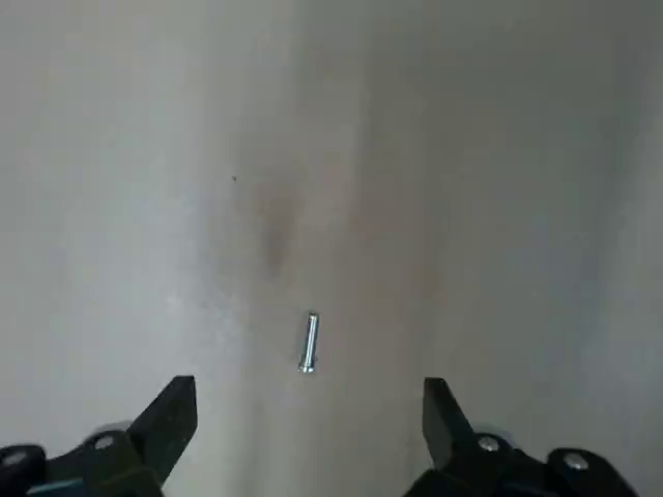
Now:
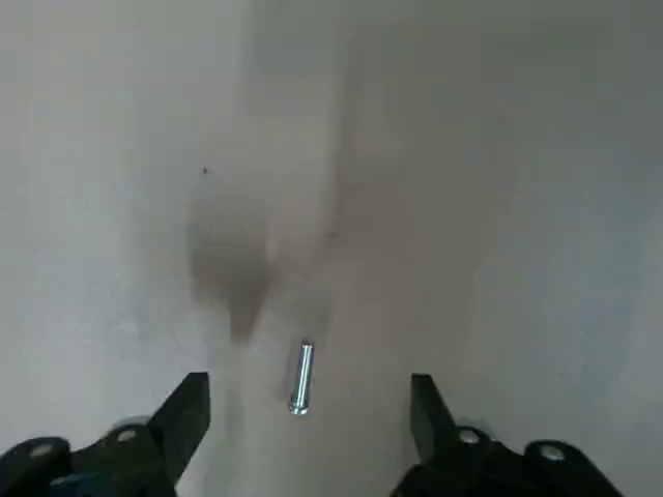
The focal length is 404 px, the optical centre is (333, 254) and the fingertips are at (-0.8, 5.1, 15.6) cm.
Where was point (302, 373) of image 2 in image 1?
[309, 337]
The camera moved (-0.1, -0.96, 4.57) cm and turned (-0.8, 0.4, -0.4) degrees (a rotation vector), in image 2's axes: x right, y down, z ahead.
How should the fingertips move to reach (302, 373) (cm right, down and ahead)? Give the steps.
In image 1: (309, 337)
Lens distortion: small
Without the rotation = (309, 337) rotated by (0.8, -0.4, 0.4) degrees = (306, 331)
Parallax in y = 331 - 373 = -42 px
Pixels from centre = 331 - 254 = 77 px
Depth = (focal length × move down - pixels from centre × move ahead) / parallax = (404 × (-0.96) - 77 × 4.57) / (-42) = (-387.84 - 351.89) / (-42) = -739.73 / (-42) = 17.6 cm
Right of the camera = (x - centre x) × depth / focal length = (302 - 333) × 17.6 / 404 = -1.4 cm
Down from the camera = (y - centre y) × depth / focal length = (373 - 254) × 17.6 / 404 = 5.2 cm
From the fingertips = (right, down, depth) - fingertips = (-1.4, 5.2, 17.6) - (-0.8, 5.1, 15.6) = (-0.6, 0.1, 2.0) cm
Between the fingers? no
